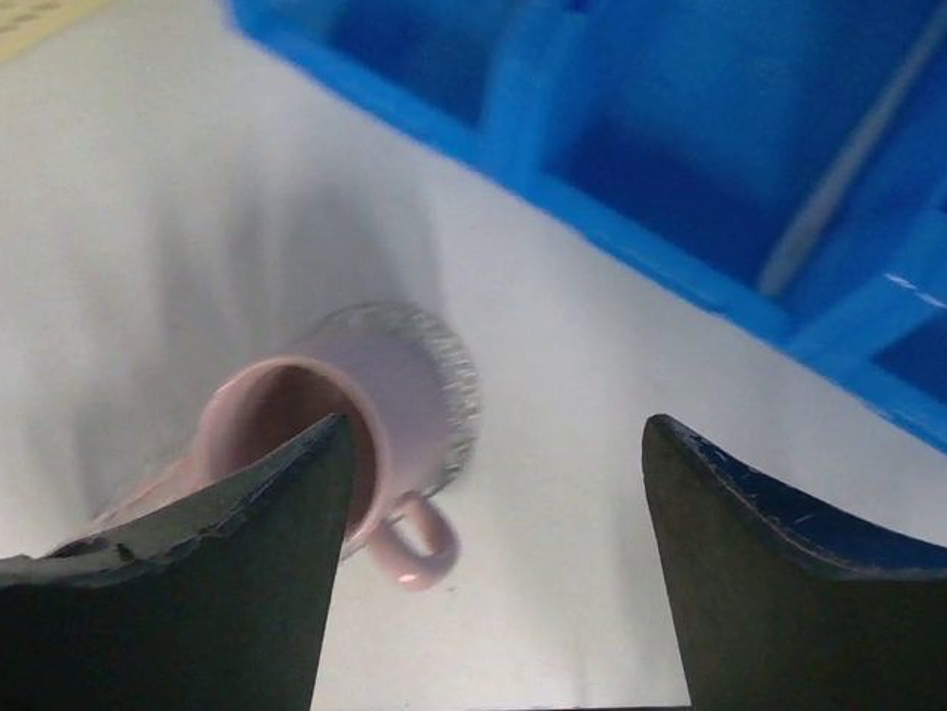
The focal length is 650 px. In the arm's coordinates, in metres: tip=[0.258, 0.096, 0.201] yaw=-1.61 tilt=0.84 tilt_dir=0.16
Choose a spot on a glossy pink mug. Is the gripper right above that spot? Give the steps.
Glossy pink mug: at (376, 367)
Spot straight below the gripper: (576, 363)
Gap right in the image ~ -0.088 m
Gap up in the image ~ 0.002 m
Image right, in the arm's axes = (cos(yaw), sin(yaw)) = (cos(-1.61), sin(-1.61)) = (-0.039, -0.999)
Image up, in the arm's axes = (-sin(yaw), cos(yaw)) = (0.999, -0.039)
Move = gap right * image right + gap up * image up = -0.088 * (-0.039, -0.999) + 0.002 * (0.999, -0.039) = (0.005, 0.088) m
Goal = tip + move = (0.258, 0.096) + (0.005, 0.088) = (0.263, 0.184) m
Length of the move = sqrt(0.005**2 + 0.088**2) = 0.088 m
Lined up (within 0.02 m)? 0.088 >= 0.02, so no
